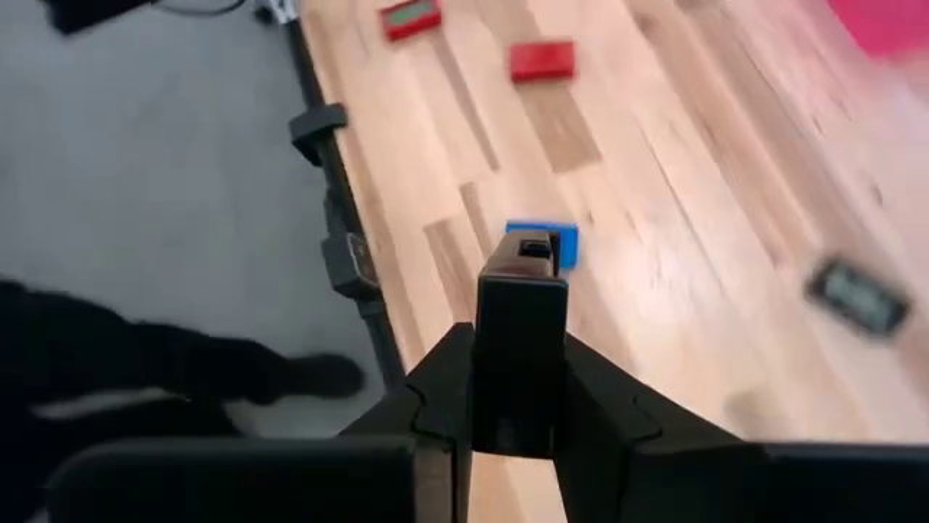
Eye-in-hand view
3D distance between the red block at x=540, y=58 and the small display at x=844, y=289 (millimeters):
324
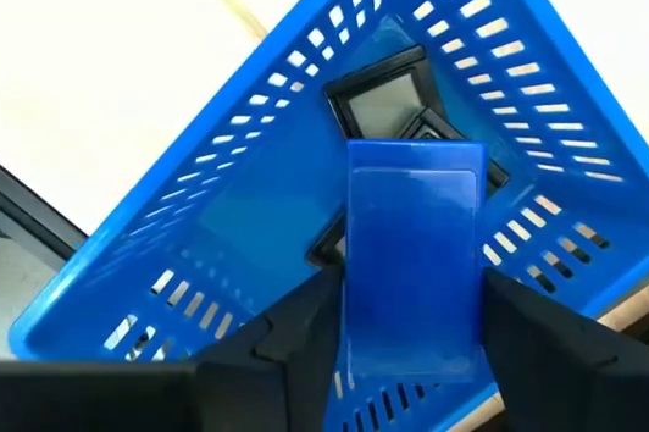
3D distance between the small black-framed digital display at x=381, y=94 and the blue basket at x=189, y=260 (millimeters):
98
